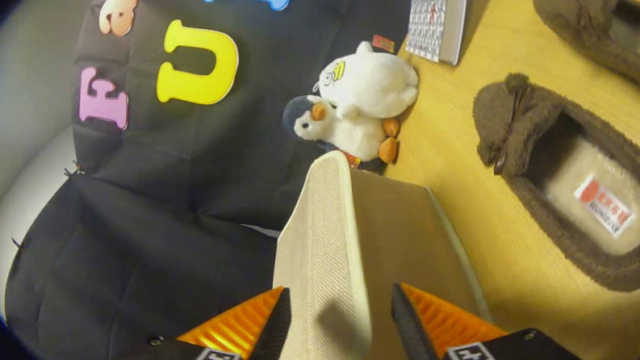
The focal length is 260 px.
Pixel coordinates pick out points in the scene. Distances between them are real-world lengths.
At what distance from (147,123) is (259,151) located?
40.5 cm

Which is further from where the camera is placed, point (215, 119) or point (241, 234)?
point (241, 234)

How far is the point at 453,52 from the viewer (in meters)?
0.309

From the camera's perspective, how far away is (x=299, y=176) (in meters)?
0.851

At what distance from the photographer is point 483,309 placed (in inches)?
7.32

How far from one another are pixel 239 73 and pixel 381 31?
1.392ft

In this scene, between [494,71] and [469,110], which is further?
[469,110]

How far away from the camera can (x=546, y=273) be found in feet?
0.465

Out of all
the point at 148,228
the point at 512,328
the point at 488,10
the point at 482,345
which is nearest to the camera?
the point at 482,345

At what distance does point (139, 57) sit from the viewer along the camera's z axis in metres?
0.576

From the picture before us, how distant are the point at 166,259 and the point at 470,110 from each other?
0.902 meters

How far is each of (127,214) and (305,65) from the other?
32.65 inches

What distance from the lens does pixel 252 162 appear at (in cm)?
80.9

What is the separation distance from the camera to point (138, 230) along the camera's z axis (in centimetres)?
71.9

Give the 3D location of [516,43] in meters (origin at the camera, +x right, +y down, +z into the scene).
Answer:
(0.240, -0.197, 0.205)

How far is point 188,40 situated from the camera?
1.893 feet

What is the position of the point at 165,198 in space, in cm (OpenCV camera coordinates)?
(-56.7, 7.9, 82.4)

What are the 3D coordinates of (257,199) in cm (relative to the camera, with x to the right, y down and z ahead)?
(-21.8, 7.8, 88.2)

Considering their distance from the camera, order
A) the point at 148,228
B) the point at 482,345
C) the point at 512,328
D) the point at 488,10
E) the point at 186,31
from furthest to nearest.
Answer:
the point at 148,228, the point at 186,31, the point at 488,10, the point at 512,328, the point at 482,345

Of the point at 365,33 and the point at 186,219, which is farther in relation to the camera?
the point at 186,219

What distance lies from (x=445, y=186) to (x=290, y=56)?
57.6 centimetres

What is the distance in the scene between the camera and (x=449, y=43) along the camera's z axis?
0.302 meters

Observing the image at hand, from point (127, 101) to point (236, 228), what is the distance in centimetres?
65.0
